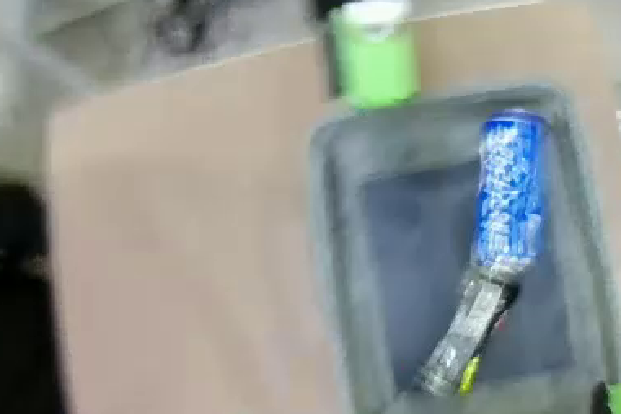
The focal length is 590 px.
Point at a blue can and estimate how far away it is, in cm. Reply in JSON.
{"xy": [509, 224], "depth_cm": 47.3}
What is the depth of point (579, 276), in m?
0.502
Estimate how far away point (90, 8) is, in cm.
157.5
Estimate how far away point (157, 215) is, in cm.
56.2
